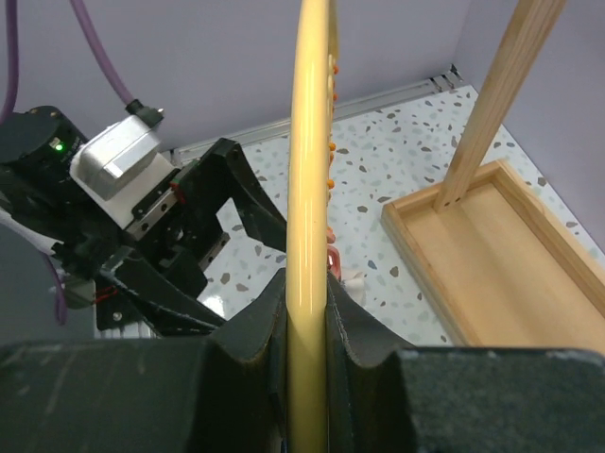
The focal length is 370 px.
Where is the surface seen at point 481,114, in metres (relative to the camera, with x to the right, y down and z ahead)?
(0.212, -0.145, 0.455)

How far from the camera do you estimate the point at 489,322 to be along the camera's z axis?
558 mm

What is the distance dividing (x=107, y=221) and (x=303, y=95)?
0.240 meters

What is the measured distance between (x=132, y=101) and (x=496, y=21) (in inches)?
28.60

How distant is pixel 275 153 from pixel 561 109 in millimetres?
508

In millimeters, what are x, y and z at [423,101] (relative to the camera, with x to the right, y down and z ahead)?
(242, -281, 794)

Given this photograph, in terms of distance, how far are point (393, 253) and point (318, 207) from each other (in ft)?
1.782

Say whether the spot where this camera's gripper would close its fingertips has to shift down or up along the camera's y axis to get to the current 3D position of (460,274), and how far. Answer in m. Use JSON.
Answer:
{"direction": "down", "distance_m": 0.050}

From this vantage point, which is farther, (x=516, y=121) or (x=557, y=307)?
(x=516, y=121)

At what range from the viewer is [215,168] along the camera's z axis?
0.290 metres

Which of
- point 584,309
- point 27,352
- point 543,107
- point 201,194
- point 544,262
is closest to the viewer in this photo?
point 27,352

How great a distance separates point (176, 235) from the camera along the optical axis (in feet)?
0.956

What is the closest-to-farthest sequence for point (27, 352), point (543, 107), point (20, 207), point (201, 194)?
1. point (27, 352)
2. point (201, 194)
3. point (20, 207)
4. point (543, 107)

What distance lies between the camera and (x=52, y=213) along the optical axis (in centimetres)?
31.8

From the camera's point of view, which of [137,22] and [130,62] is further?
[130,62]

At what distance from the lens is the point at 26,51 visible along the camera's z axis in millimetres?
568

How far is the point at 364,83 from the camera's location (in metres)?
0.832

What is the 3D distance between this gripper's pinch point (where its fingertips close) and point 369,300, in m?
0.465

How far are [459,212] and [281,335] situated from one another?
62.5 cm

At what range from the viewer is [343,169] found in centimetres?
72.1

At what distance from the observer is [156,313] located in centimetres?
24.7

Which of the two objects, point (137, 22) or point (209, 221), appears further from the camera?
point (137, 22)

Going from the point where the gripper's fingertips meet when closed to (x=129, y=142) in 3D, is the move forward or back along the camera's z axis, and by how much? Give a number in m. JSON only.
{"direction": "forward", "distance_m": 0.063}

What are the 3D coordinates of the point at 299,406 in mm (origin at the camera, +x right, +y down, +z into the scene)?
(-3, 44, 93)

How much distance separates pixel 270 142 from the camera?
76.7 cm

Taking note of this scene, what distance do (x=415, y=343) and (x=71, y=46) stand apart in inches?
27.85

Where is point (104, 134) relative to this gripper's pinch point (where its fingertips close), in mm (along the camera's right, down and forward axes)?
(-114, -73, 57)
